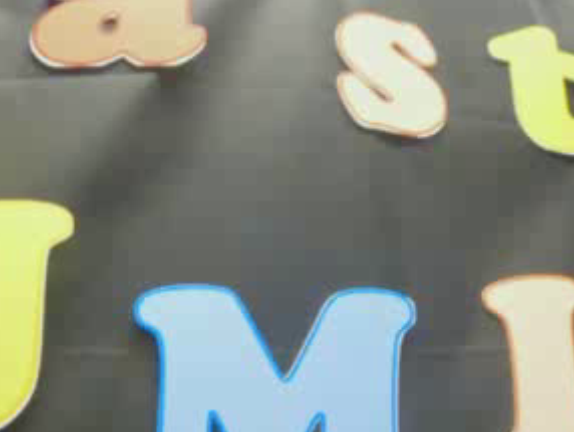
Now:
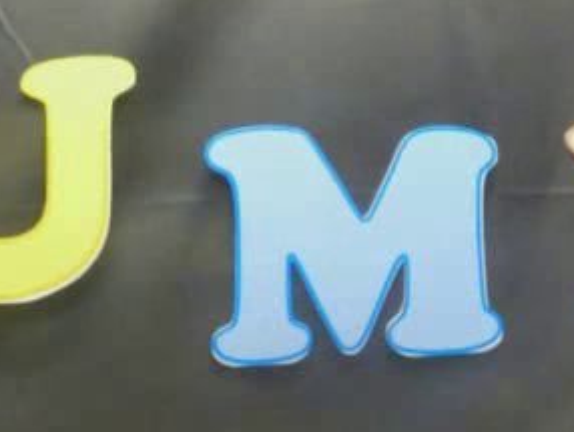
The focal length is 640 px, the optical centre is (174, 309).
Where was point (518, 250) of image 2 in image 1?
[430, 406]
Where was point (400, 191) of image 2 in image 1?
[321, 353]
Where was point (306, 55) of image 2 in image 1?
[240, 209]
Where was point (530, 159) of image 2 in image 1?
[447, 318]
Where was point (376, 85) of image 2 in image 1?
[305, 243]
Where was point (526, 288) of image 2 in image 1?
out of view
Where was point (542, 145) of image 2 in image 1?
[460, 303]
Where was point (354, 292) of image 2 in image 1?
out of view
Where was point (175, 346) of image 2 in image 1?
out of view
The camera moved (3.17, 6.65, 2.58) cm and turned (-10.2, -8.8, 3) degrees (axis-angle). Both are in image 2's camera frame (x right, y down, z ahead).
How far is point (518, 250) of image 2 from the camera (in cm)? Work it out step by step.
In image 1: (430, 406)
Lens distortion: too large to triangulate
Estimated depth ≈ 73.1 cm
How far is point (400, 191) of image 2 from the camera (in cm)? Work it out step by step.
In image 1: (321, 353)
Lens distortion: too large to triangulate
Estimated depth ≈ 73.4 cm
